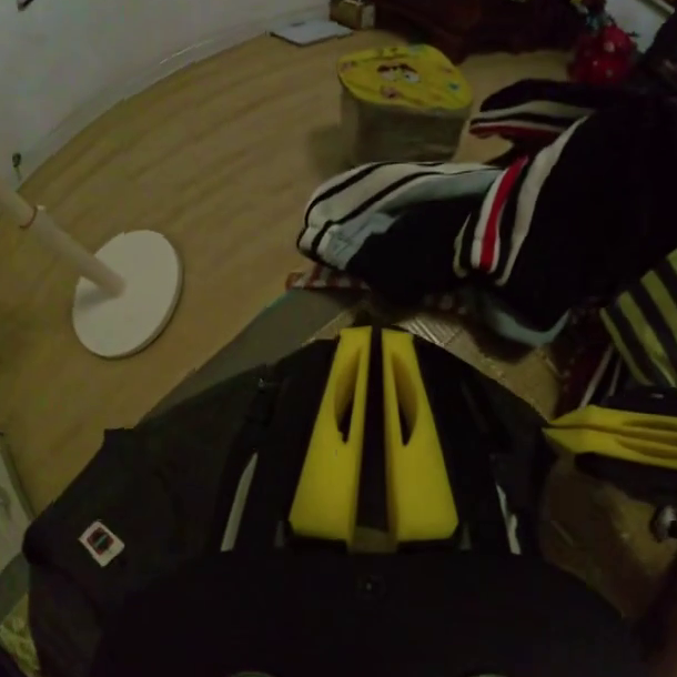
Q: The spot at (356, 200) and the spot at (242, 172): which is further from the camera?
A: The spot at (242, 172), it's more distant.
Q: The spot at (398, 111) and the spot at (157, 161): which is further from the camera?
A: The spot at (157, 161), it's more distant.
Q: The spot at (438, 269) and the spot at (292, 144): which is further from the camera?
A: The spot at (292, 144), it's more distant.
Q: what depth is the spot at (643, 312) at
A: 7.9in or so.
